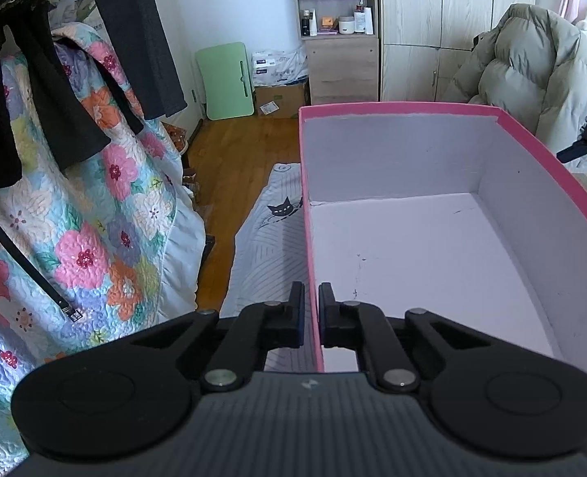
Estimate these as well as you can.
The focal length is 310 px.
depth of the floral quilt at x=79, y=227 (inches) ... 21.1
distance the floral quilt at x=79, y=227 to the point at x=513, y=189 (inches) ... 28.8
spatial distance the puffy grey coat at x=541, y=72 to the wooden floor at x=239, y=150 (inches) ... 64.7
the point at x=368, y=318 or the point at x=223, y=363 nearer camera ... point at x=223, y=363
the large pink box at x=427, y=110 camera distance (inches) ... 9.3
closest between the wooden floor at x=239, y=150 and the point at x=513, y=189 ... point at x=513, y=189
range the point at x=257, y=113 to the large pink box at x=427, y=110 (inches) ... 82.8
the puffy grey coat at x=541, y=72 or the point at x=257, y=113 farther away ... point at x=257, y=113
